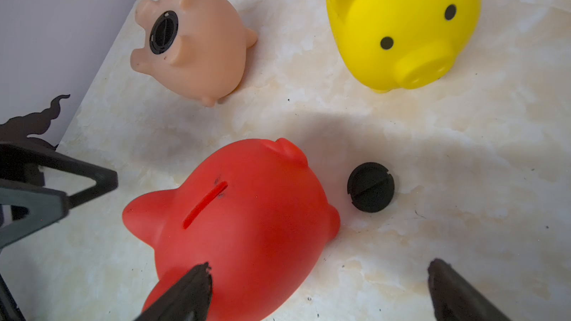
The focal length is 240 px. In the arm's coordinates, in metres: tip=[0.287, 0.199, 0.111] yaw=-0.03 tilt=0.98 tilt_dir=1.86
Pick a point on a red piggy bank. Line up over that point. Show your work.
Red piggy bank: pixel (250, 217)
Going straight down, the gripper lands at: (377, 271)
Offset right in the picture ≈ -0.038 m
Offset up in the picture ≈ 0.024 m
Picture right, in the arm's axes = (cos(yaw), sin(yaw)) = (cos(-0.03), sin(-0.03)) = (1.000, -0.030)
Picture up, in the arm's axes = (-sin(yaw), cos(yaw)) = (0.030, 1.000)
Move = offset right * picture right + offset up * picture up = -0.038 * (1.000, -0.030) + 0.024 * (0.030, 1.000) = (-0.037, 0.025) m
Target = tip + move = (0.287, 0.199) + (-0.037, 0.025) = (0.250, 0.224) m
Length of the move = sqrt((-0.037)^2 + 0.025^2) = 0.045 m
Lined up before moving (within 0.02 m)? 0.045 >= 0.02, so no
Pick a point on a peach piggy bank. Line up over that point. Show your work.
Peach piggy bank: pixel (197, 38)
Going straight down, the gripper lands at: (377, 271)
Offset right in the picture ≈ -0.136 m
Offset up in the picture ≈ 0.189 m
Picture right, in the arm's axes = (cos(yaw), sin(yaw)) = (cos(-0.03), sin(-0.03)) = (1.000, -0.030)
Picture up, in the arm's axes = (-sin(yaw), cos(yaw)) = (0.030, 1.000)
Move = offset right * picture right + offset up * picture up = -0.136 * (1.000, -0.030) + 0.189 * (0.030, 1.000) = (-0.130, 0.193) m
Target = tip + move = (0.287, 0.199) + (-0.130, 0.193) = (0.157, 0.392) m
Length of the move = sqrt((-0.130)^2 + 0.193^2) = 0.233 m
Lined up before moving (within 0.02 m)? 0.233 >= 0.02, so no
